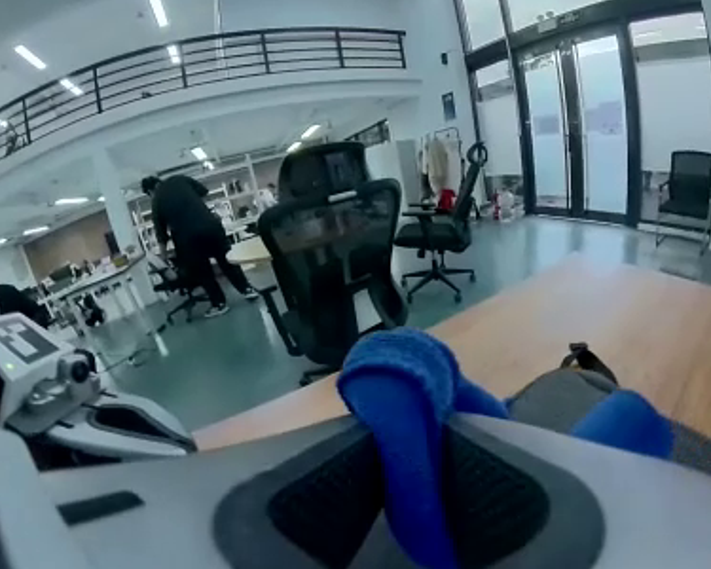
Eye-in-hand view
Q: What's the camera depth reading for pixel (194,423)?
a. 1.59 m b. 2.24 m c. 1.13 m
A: a
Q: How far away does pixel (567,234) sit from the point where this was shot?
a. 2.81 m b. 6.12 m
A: a
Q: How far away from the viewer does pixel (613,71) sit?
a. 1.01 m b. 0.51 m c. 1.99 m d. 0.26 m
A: c
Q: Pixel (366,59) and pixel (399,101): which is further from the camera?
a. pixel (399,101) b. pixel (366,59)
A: a
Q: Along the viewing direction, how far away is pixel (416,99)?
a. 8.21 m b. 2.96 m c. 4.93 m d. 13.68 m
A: c
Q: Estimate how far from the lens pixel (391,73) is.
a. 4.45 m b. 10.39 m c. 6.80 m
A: a
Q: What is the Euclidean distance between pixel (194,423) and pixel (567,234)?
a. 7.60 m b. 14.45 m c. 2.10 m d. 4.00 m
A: d
